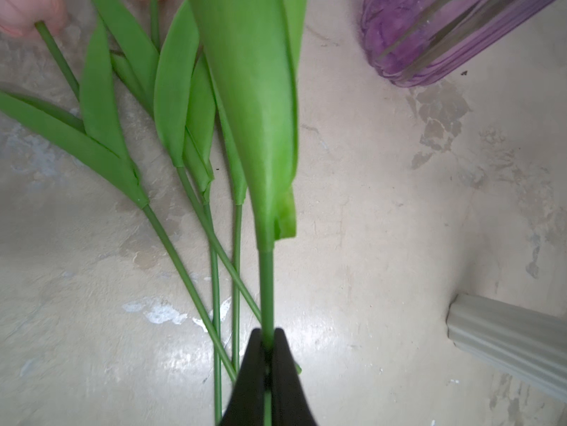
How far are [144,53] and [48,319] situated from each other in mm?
162

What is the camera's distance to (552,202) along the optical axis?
1.194 feet

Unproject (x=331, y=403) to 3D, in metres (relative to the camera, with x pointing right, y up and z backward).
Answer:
(0.042, -0.156, -0.216)

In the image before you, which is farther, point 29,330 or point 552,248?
point 552,248

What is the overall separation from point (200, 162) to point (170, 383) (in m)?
0.14

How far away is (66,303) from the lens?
141mm

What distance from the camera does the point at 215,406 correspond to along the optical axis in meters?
0.17

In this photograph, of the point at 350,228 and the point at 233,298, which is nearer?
the point at 233,298

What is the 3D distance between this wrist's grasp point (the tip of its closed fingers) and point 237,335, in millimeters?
96

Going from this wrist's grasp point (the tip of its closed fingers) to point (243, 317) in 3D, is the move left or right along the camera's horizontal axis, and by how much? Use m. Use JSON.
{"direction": "left", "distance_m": 0.026}

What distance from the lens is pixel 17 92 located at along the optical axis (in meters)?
0.13

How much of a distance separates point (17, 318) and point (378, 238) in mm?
270

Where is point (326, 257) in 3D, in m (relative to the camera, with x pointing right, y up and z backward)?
(0.037, -0.036, -0.214)

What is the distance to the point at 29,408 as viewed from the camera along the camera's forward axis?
13.4 cm

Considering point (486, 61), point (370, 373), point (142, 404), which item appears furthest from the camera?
point (486, 61)

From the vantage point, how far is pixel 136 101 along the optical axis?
0.15 m

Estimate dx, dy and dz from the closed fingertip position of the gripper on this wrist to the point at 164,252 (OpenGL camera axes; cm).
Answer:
(-7.8, 2.2, -6.5)

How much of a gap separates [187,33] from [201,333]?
0.18 metres

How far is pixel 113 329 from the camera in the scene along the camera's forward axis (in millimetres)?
150

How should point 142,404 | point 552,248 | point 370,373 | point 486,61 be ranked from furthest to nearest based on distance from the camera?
point 552,248 > point 486,61 > point 370,373 > point 142,404

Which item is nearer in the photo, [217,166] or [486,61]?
[217,166]

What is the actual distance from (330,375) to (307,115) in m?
0.21

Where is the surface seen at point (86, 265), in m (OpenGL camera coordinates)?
(-0.124, -0.031, -0.144)

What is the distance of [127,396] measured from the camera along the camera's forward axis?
15.4cm

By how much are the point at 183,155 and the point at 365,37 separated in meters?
0.20

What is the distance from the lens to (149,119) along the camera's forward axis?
15.7 cm

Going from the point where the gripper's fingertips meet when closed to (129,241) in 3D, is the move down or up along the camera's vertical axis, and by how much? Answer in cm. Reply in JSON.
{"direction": "up", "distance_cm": 3.0}
